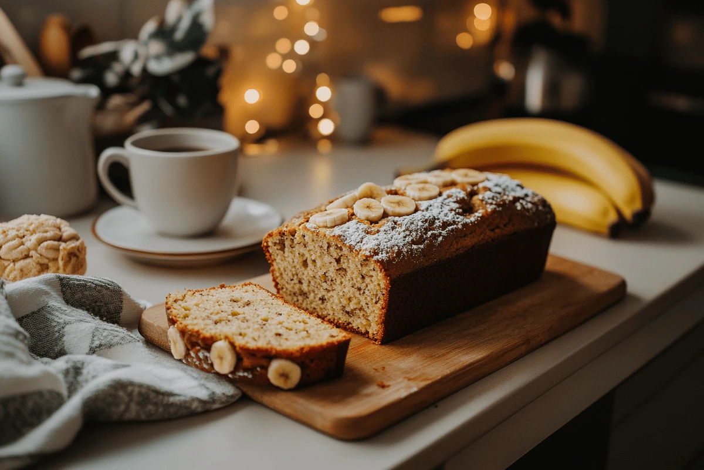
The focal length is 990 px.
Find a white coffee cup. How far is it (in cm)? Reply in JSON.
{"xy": [176, 177], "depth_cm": 74.7}
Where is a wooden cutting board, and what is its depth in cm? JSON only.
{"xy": [432, 350], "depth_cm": 63.8}
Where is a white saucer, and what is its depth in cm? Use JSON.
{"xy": [188, 249], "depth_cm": 74.7}
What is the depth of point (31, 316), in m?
0.615
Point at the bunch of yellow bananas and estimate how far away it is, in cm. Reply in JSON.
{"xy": [558, 168], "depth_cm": 95.0}
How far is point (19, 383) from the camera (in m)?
0.542
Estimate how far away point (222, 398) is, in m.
0.586
